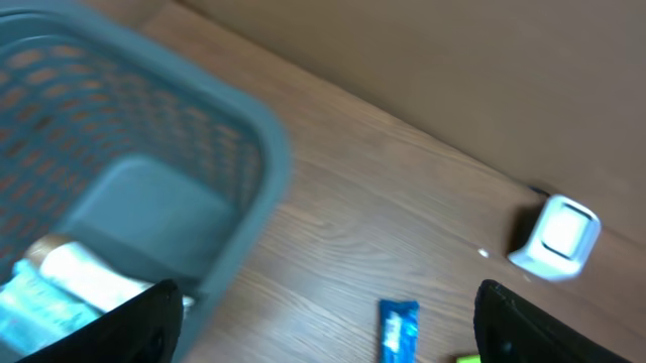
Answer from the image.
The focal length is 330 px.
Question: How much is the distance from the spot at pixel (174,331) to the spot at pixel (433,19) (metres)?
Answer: 0.498

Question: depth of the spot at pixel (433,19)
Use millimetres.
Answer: 459

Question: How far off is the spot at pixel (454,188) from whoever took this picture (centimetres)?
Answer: 61.8

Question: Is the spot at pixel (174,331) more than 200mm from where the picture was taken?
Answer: No.

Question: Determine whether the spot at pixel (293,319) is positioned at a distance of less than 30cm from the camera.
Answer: No.

